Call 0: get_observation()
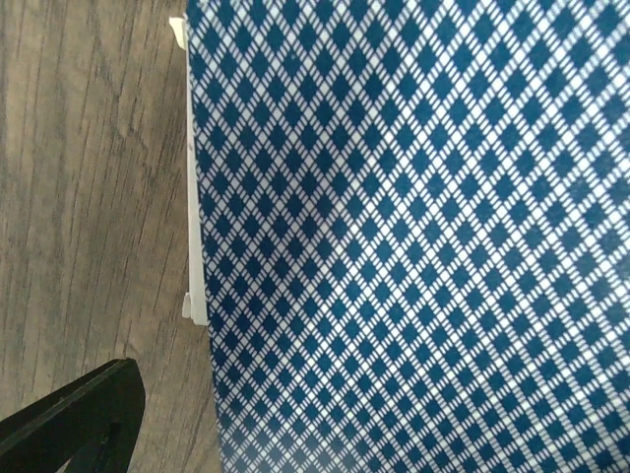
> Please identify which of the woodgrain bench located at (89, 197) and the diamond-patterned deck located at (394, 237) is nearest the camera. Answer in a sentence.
The closer one is the diamond-patterned deck.
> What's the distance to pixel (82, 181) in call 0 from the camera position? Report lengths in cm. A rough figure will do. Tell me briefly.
Roughly 10 cm from the viewpoint.
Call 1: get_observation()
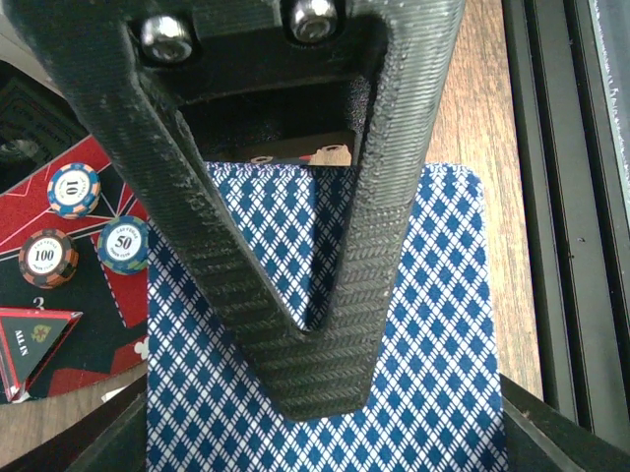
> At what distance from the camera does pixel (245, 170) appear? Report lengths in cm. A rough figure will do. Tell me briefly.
About 7 cm.
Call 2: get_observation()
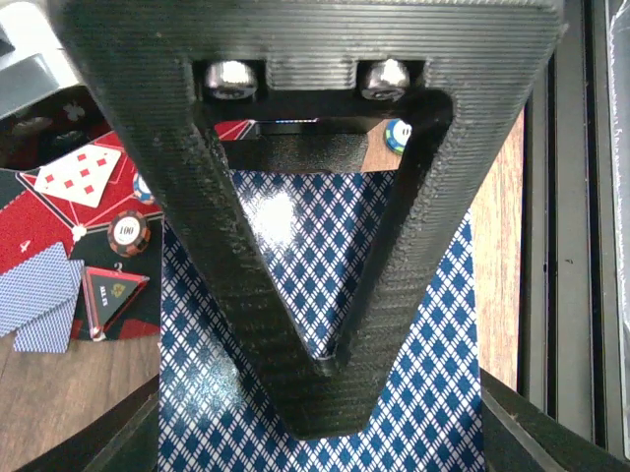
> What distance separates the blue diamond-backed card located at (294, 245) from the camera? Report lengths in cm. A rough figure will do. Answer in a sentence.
I'd say 7 cm.
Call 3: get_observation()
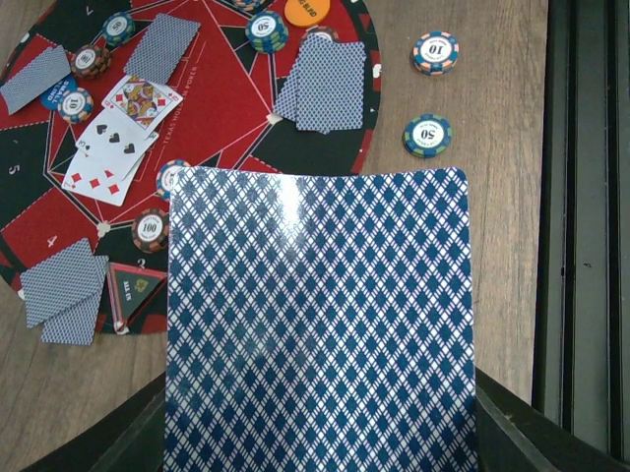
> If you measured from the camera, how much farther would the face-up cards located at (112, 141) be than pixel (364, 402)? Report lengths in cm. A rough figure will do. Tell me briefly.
Looks like 34 cm.
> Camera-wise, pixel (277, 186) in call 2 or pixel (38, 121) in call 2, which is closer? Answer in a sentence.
The nearer one is pixel (277, 186) in call 2.
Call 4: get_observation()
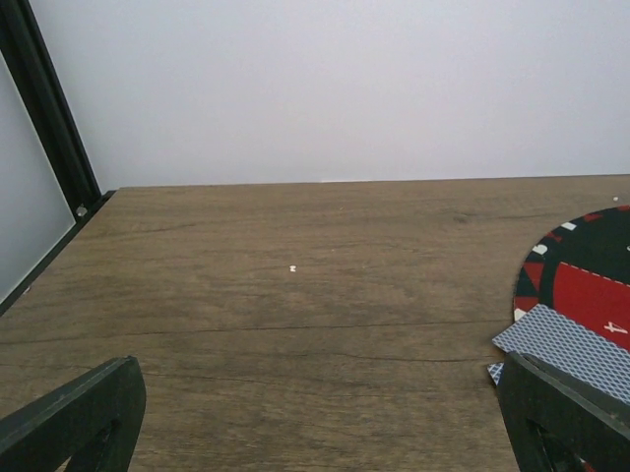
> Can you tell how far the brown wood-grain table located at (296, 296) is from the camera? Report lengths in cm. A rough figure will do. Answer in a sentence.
The depth is 30 cm.
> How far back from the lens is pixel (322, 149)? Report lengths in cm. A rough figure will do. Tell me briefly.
Close to 46 cm.
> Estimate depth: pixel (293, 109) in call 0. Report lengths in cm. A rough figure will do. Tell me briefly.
Looks like 5 cm.
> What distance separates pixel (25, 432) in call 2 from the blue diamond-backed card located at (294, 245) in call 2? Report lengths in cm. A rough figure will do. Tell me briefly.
~40 cm
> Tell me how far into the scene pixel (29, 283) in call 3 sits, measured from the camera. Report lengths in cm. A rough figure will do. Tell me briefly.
Somewhere near 39 cm.
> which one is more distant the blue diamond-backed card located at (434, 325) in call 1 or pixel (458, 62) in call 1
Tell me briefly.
Farther: pixel (458, 62) in call 1
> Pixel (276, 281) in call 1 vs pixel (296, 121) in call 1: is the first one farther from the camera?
No
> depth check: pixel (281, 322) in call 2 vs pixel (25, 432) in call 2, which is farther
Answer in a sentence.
Pixel (25, 432) in call 2 is further.
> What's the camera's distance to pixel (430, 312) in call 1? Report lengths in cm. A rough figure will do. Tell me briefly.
Roughly 7 cm.
